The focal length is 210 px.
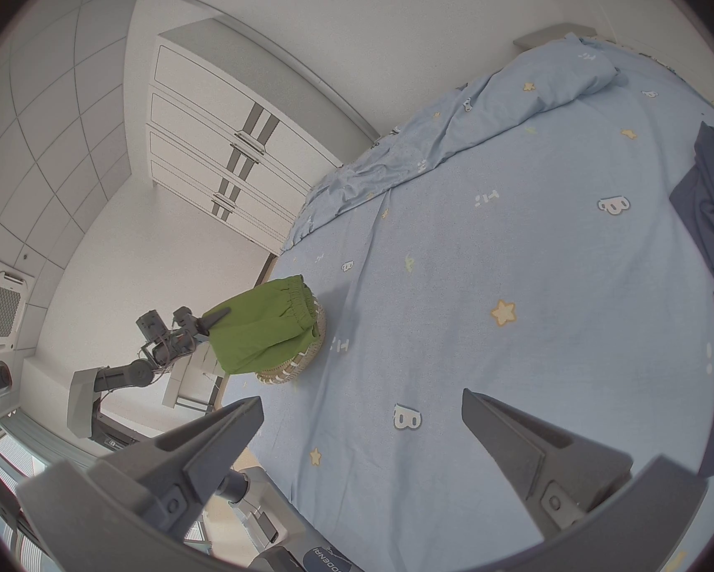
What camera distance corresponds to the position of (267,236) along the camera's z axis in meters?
2.217

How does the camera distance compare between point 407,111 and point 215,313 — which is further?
point 407,111

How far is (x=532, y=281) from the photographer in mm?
245

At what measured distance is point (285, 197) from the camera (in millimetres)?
1621

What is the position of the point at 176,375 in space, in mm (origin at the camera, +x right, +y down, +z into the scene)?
(-2453, 1186, 2258)

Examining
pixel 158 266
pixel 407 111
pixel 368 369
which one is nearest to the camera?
pixel 368 369

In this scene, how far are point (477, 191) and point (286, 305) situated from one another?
0.476m

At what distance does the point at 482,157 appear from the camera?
429mm

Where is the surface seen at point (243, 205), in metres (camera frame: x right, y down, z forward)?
(-1.056, -0.754, 1.815)

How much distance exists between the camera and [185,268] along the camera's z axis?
2.673 m

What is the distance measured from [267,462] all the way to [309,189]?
150.6 cm

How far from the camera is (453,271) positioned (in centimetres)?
35.3

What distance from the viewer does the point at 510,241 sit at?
0.294 metres

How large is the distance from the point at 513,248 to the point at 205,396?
384.7 centimetres

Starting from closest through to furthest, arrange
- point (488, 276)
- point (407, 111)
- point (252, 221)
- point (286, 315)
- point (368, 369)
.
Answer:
point (488, 276), point (368, 369), point (286, 315), point (407, 111), point (252, 221)

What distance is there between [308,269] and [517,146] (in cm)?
77.0

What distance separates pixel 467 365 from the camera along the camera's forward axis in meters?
0.259

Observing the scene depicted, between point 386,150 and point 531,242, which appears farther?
point 386,150

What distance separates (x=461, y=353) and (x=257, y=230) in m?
2.321

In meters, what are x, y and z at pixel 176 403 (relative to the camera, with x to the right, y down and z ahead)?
(-2.534, 1.621, 2.210)

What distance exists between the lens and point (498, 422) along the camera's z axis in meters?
0.061

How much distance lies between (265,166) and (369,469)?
1725 millimetres
